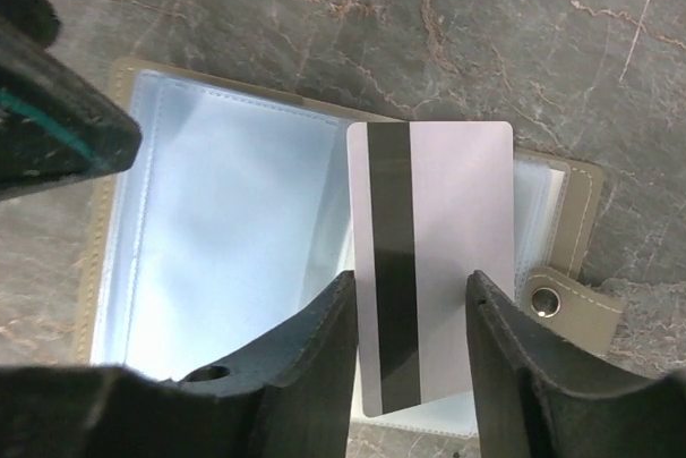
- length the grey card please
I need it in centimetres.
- About 8.4 centimetres
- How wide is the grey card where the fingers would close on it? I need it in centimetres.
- About 5.0 centimetres
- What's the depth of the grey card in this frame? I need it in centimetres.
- About 14.1 centimetres
